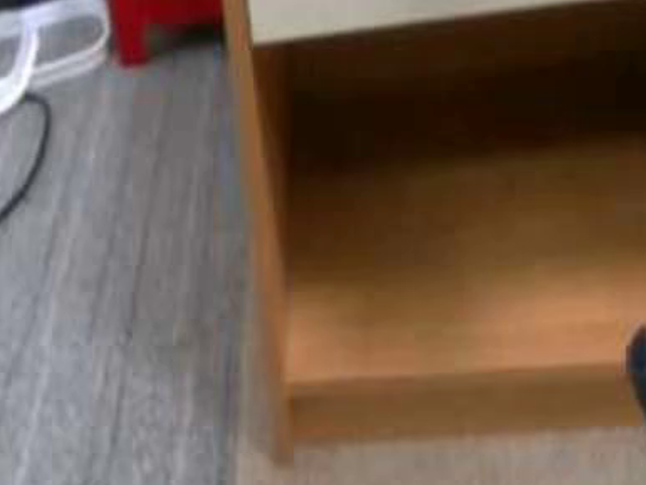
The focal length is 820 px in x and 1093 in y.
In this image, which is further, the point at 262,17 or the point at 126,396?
the point at 126,396

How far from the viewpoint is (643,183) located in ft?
2.30

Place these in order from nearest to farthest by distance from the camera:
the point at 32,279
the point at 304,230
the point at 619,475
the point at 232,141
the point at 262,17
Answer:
the point at 262,17 → the point at 619,475 → the point at 304,230 → the point at 32,279 → the point at 232,141

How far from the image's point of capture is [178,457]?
2.124 feet

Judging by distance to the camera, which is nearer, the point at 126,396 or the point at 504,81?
the point at 126,396

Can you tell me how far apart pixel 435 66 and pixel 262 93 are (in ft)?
1.17

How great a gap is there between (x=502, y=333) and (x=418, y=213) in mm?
120

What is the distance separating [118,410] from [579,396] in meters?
0.36

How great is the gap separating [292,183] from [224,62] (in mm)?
314

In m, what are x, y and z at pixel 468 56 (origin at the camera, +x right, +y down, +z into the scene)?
(0.136, -0.132, 0.822)

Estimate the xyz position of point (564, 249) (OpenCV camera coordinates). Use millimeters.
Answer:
(182, 5, 660)

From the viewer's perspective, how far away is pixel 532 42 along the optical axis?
818mm

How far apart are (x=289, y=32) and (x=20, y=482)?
376mm

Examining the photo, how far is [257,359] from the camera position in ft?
2.31

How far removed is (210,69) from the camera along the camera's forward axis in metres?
1.00

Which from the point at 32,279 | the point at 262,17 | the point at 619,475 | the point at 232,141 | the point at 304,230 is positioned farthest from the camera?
the point at 232,141

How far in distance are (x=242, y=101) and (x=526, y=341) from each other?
0.847ft

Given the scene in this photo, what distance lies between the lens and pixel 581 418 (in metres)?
0.63

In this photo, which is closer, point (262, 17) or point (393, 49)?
point (262, 17)

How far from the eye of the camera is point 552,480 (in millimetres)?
615

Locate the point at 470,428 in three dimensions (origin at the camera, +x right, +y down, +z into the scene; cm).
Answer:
(11.0, 10.7, 63.6)

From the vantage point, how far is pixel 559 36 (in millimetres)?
815

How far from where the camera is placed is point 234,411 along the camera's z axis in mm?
673
